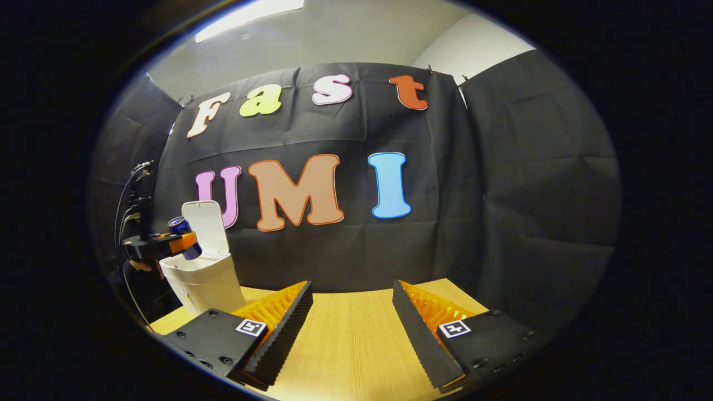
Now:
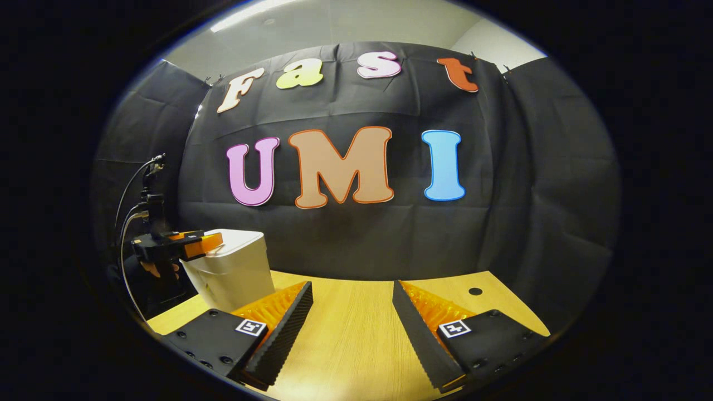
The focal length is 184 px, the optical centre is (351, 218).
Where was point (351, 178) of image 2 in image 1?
[304, 203]
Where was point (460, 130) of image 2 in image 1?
[406, 150]
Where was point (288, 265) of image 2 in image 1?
[255, 282]
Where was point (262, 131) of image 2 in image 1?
[226, 159]
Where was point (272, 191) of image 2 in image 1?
[236, 215]
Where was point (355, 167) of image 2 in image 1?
[307, 193]
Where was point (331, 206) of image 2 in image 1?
[288, 229]
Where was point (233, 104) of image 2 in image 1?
[201, 130]
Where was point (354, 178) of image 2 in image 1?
[307, 203]
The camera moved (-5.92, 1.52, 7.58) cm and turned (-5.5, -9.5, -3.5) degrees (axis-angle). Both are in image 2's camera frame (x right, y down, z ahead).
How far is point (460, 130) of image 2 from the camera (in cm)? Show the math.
In image 1: (406, 150)
Lens distortion: too large to triangulate
Depth by eye ≈ 53.5 cm
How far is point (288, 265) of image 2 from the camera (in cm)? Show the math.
In image 1: (255, 282)
Lens distortion: too large to triangulate
Depth by eye ≈ 72.1 cm
